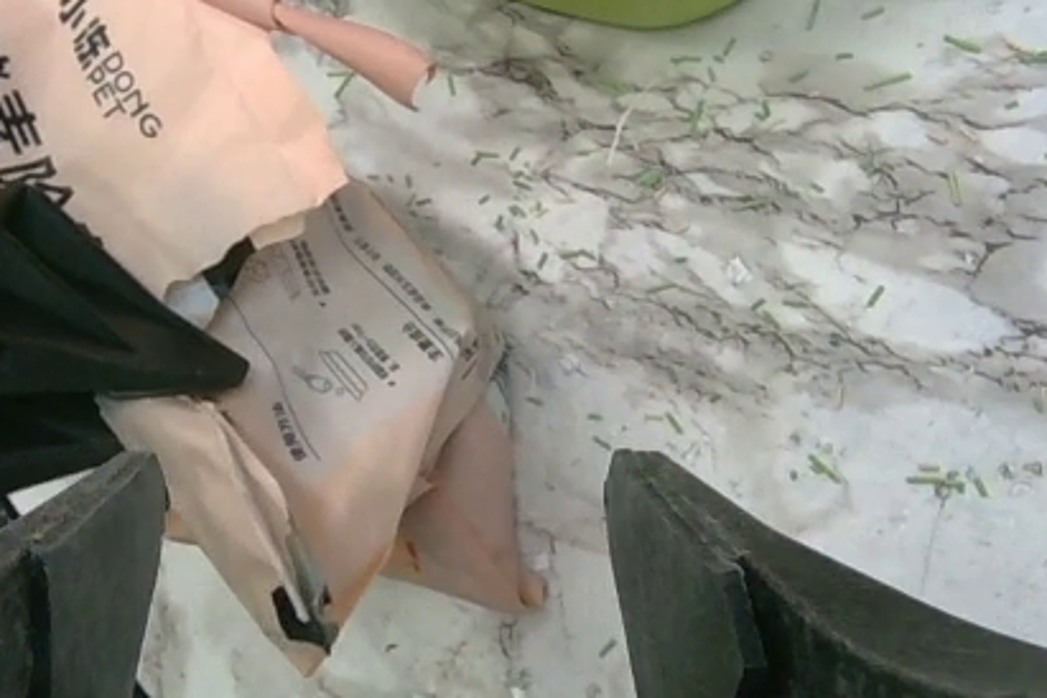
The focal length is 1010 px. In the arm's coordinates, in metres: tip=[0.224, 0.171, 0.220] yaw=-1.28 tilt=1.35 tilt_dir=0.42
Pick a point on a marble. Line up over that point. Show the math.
Marble: at (808, 245)
Spot straight below the gripper: (722, 643)
Gap right in the picture ≈ 0.048 m
Gap up in the picture ≈ 0.128 m
Picture right, in the arm's axes = (cos(yaw), sin(yaw)) = (cos(-1.28), sin(-1.28)) = (0.287, -0.958)
Picture up, in the arm's axes = (-sin(yaw), cos(yaw)) = (0.958, 0.287)
Move = gap right × picture right + gap up × picture up = 0.048 × (0.287, -0.958) + 0.128 × (0.958, 0.287) = (0.136, -0.009) m
Goal = tip + move = (0.224, 0.171) + (0.136, -0.009) = (0.360, 0.162) m
Distance to move = √(0.136² + (-0.009)²) = 0.136 m
Already lined up (within 0.02 m)? 0.136 ≥ 0.02, so no
